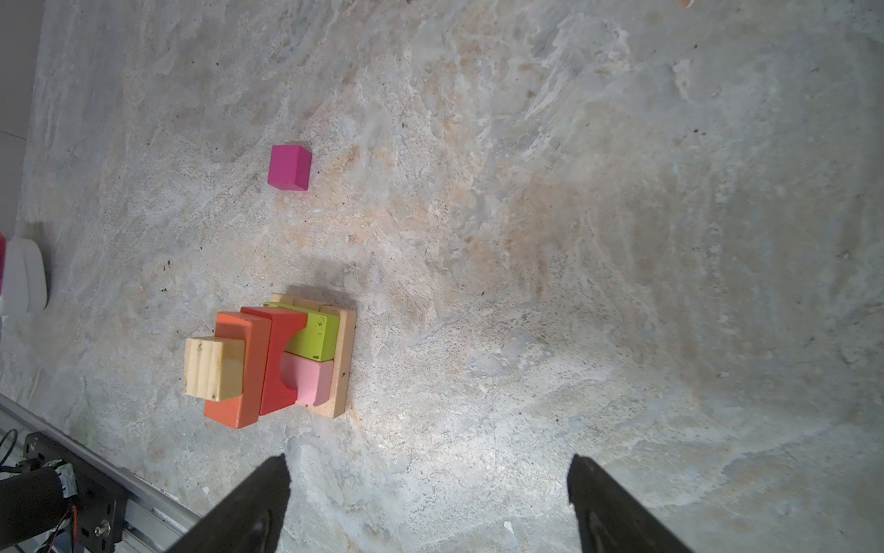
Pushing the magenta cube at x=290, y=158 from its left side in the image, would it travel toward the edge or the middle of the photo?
the middle
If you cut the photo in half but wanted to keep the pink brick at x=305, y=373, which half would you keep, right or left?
left
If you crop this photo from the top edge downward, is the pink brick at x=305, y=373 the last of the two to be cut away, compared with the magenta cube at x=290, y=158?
yes
